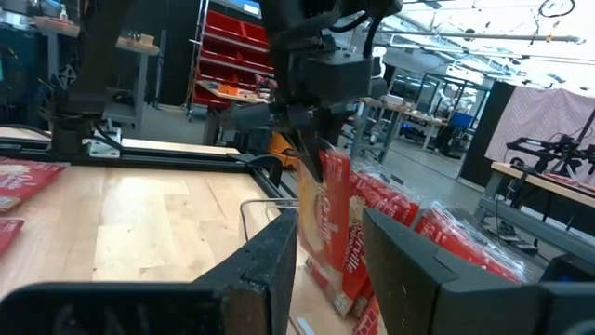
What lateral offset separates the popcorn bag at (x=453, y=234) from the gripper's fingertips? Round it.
Right 13 cm
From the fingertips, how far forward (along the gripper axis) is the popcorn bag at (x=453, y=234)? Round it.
Around 15 cm
